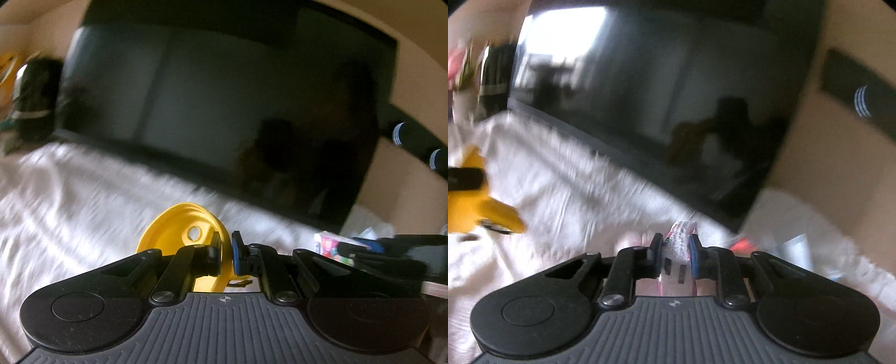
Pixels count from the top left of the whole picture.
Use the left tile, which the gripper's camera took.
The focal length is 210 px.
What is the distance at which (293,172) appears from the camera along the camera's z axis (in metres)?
0.344

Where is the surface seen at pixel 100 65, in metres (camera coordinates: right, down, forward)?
(-0.275, -0.266, 0.350)

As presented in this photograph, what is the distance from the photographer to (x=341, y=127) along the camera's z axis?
30.3 cm

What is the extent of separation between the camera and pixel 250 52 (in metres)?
0.298

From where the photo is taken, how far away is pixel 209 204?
408mm

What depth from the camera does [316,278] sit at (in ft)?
0.221

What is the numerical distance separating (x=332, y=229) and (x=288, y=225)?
0.099 m

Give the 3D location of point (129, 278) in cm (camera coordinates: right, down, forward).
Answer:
(-3.5, 3.3, 6.6)

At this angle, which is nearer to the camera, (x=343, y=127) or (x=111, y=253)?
(x=111, y=253)

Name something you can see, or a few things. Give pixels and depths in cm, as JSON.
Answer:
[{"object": "yellow plastic bowl-shaped holder", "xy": [179, 232], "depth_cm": 16.5}, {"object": "white cloth", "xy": [70, 196], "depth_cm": 30.0}, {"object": "large black TV screen", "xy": [224, 112], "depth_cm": 33.8}]

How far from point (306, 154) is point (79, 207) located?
38.9cm

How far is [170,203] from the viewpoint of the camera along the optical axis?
377 millimetres

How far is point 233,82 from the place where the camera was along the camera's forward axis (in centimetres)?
31.9

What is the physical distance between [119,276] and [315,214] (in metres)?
0.350

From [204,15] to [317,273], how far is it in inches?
16.06

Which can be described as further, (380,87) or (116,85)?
(116,85)

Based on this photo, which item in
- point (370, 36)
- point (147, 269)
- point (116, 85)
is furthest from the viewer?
point (116, 85)

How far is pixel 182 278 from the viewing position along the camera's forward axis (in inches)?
2.82
